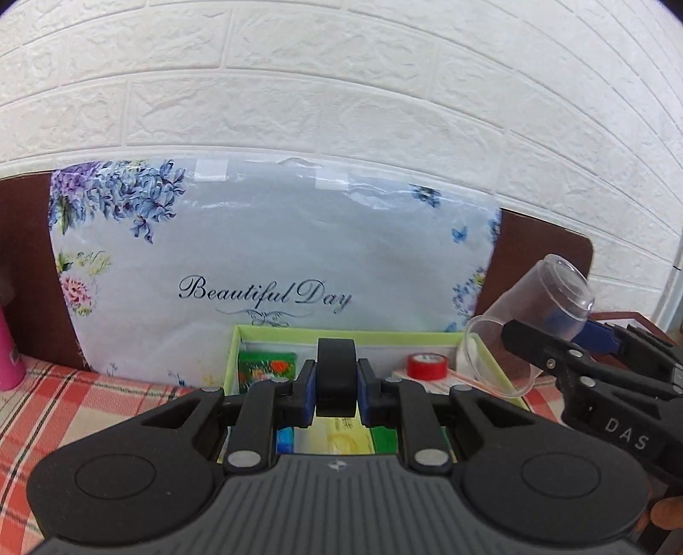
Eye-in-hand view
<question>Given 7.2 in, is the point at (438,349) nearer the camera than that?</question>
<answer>No.</answer>
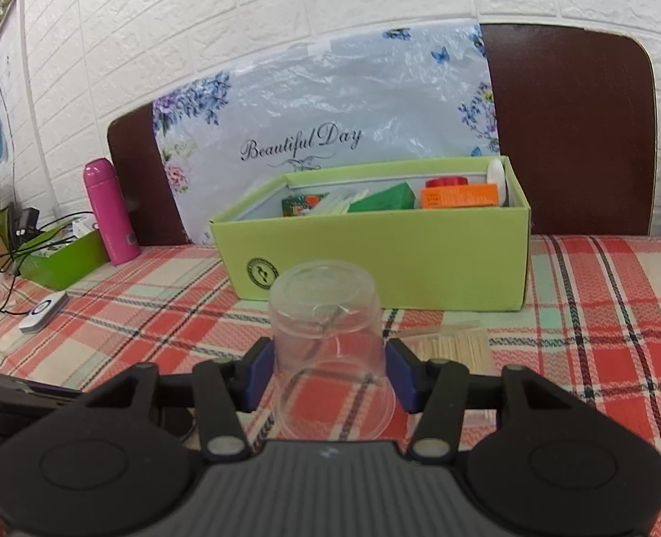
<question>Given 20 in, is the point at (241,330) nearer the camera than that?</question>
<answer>Yes.</answer>
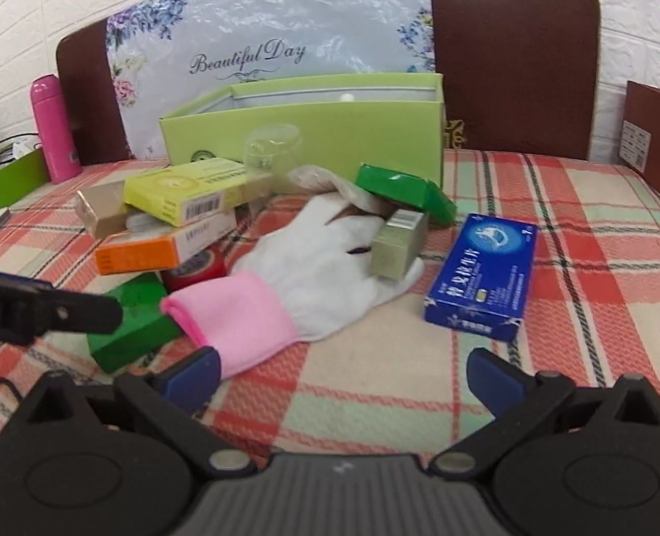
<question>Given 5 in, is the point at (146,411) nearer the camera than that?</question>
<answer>Yes.</answer>
